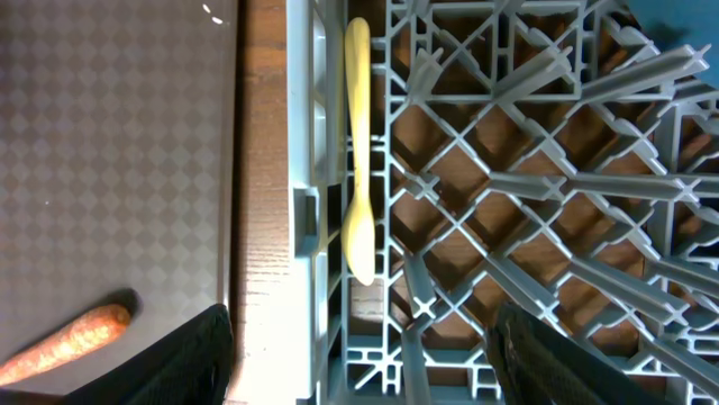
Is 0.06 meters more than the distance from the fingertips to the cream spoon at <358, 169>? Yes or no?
no
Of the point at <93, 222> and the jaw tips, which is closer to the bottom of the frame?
the jaw tips
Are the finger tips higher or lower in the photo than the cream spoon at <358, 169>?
lower
